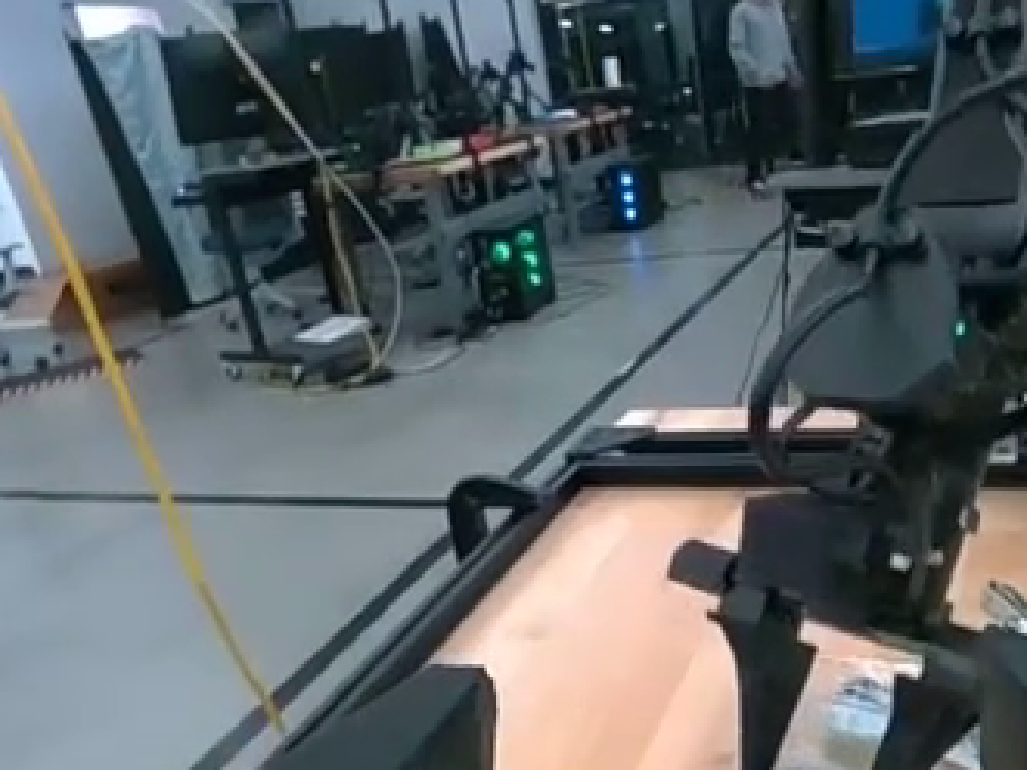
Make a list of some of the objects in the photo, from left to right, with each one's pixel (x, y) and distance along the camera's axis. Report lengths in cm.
1. computer monitor: [212, 97]; 424.7 cm
2. computer monitor: [358, 69]; 490.4 cm
3. black computer tower: [513, 268]; 510.2 cm
4. black computer tower: [631, 190]; 606.0 cm

